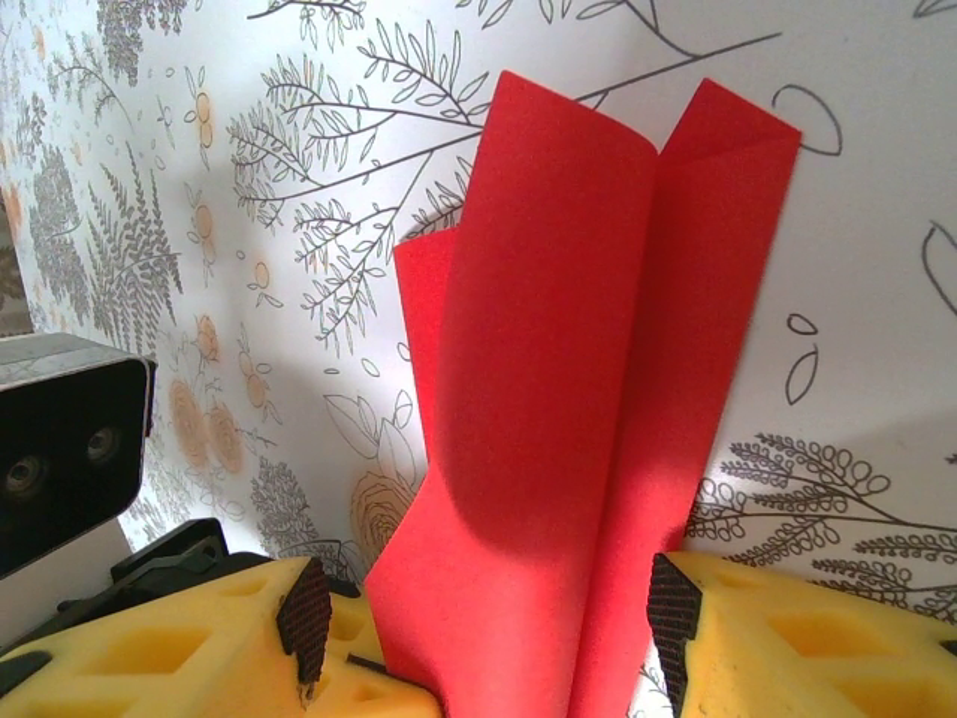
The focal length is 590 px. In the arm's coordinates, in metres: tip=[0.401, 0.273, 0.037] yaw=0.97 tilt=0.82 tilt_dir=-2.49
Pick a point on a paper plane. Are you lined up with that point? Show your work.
Paper plane: at (583, 374)
Going straight down, the gripper lands at: (514, 567)
Error right in the picture ~ 0.010 m
Error up in the picture ~ 0.033 m
Picture right, in the arm's axes = (cos(yaw), sin(yaw)) = (cos(0.97), sin(0.97)) = (0.565, 0.825)
Picture up, in the arm's axes = (-sin(yaw), cos(yaw)) = (-0.825, 0.565)
Move = error right * picture right + error up * picture up = 0.010 * (0.565, 0.825) + 0.033 * (-0.825, 0.565) = (-0.022, 0.027) m
Goal = tip + move = (0.401, 0.273) + (-0.022, 0.027) = (0.379, 0.300) m
Length of the move = sqrt((-0.022)**2 + 0.027**2) = 0.035 m
Lined up (within 0.02 m)? 0.035 >= 0.02, so no
